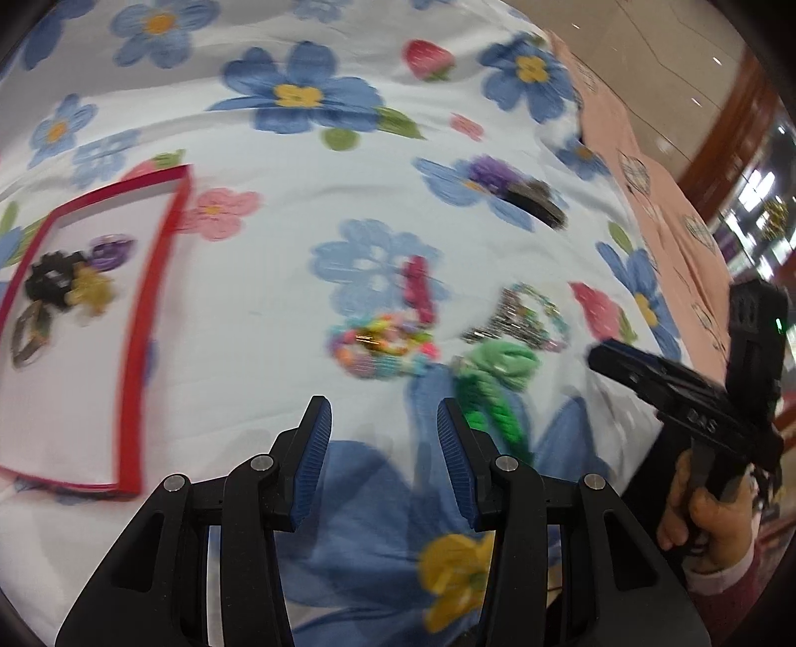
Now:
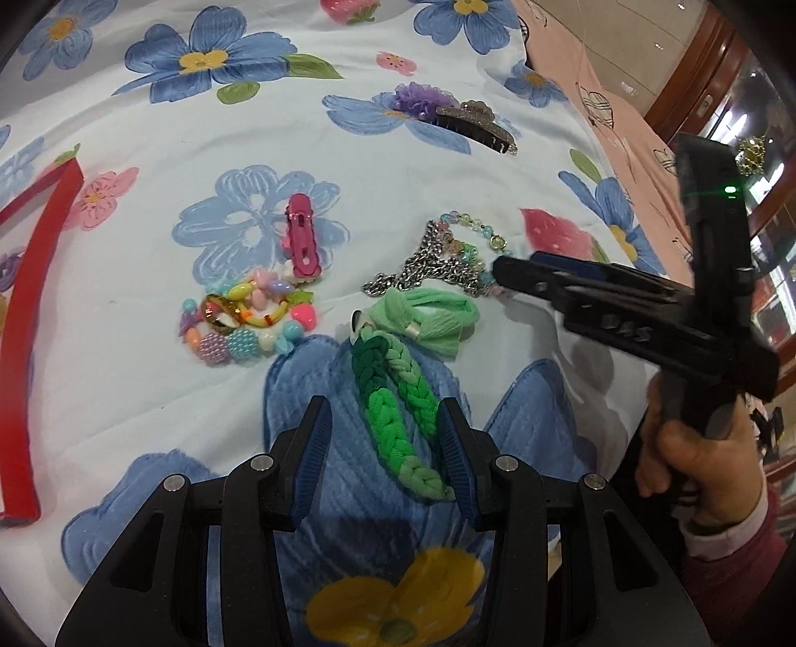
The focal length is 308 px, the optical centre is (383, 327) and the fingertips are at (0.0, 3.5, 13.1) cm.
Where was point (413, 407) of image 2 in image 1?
[497, 421]
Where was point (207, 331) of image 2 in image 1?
[358, 351]
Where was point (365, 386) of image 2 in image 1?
[464, 407]
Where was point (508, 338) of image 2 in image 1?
[555, 380]
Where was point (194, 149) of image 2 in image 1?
[313, 190]
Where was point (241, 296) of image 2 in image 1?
[378, 330]
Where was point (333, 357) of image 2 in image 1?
[451, 381]
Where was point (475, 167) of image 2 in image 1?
[536, 244]
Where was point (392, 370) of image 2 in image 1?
[483, 395]
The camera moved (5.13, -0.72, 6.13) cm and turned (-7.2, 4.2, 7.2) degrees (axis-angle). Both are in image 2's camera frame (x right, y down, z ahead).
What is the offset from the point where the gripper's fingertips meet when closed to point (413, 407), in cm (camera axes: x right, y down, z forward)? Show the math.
Same point in image 1: (497, 421)
Lens distortion: too large to triangulate
Depth by eye ≈ 12.2 cm
Right of the camera = (x - centre x) · depth / focal length = (413 - 383) · 12.2 / 308 = 1.2 cm
Down from the camera = (y - centre y) · depth / focal length = (407 - 327) · 12.2 / 308 = 3.2 cm
Offset = (right, down, depth) - fingertips = (1.2, 3.2, 12.2) - (0.0, 3.5, 13.1) = (1.2, -0.3, -0.9) cm
Between the fingers? yes
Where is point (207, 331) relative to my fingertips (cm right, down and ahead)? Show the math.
Same point in image 1: (358, 351)
Lens distortion: too large to triangulate
Depth by eye ≈ 12.6 cm
Right of the camera ≈ -8.2 cm
Down from the camera ≈ 0.2 cm
Offset = (right, down, depth) - fingertips = (-8.2, 0.2, 12.6) - (0.0, 3.5, 13.1) = (-8.2, -3.3, -0.5) cm
Between the fingers? no
